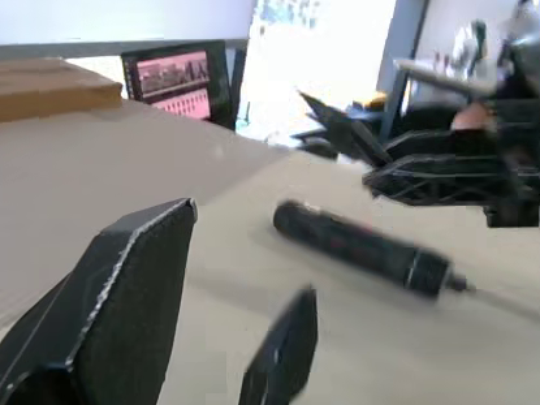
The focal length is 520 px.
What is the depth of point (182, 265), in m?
0.095
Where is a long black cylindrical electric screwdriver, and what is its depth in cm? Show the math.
Pixel: (363, 248)
Edges: (274, 212), (466, 289)
Size in pixels = sqrt((466 - 274)^2 + (289 - 212)^2) = 207 px
Actual size ≈ 19.0 cm
Distance from the camera = focal length * actual size / size in pixels = 520 * 19.0 / 207 = 47.7 cm
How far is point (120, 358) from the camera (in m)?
0.067
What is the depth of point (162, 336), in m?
0.082
